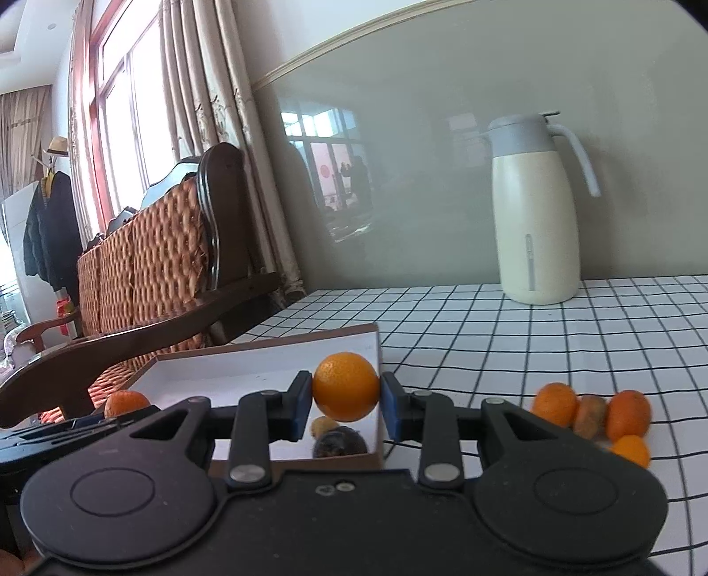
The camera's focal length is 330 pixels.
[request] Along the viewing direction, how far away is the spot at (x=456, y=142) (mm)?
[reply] 526 millimeters.
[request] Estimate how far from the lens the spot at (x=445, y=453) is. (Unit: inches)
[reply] 2.5 inches.
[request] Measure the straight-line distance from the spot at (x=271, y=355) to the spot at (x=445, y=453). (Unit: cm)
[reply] 36.5 centimeters.
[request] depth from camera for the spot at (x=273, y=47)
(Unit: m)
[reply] 0.655 meters.
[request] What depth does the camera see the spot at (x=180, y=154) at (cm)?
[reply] 80.5 centimeters.
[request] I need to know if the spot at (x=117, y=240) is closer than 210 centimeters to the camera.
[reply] Yes.
